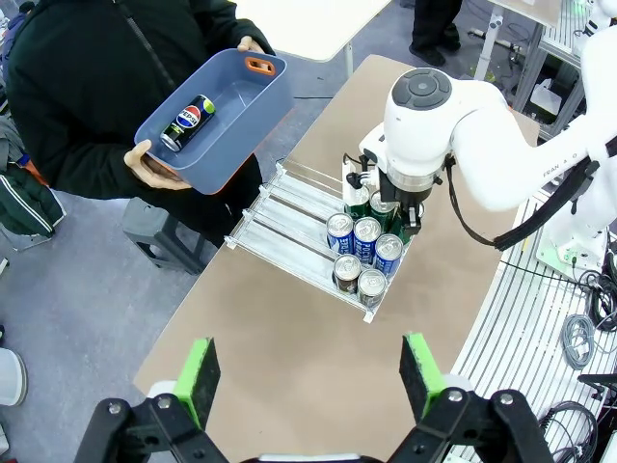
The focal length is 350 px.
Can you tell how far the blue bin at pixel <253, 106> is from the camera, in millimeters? 554mm
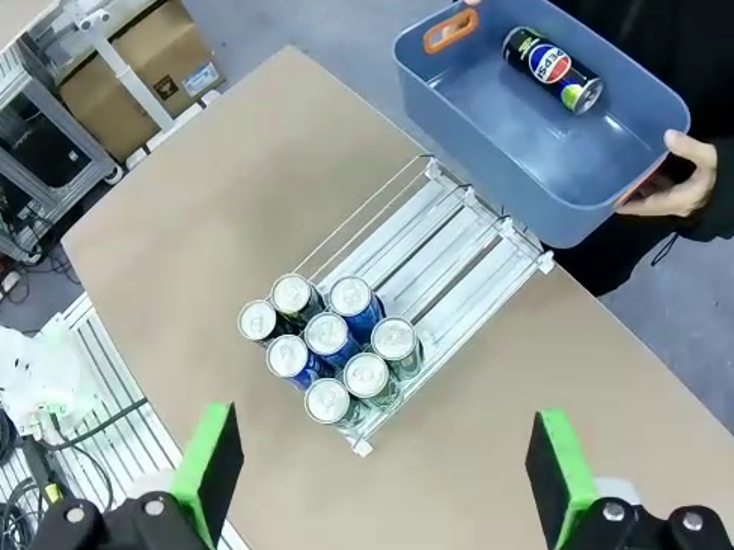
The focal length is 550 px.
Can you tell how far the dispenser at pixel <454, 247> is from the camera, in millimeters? 783mm
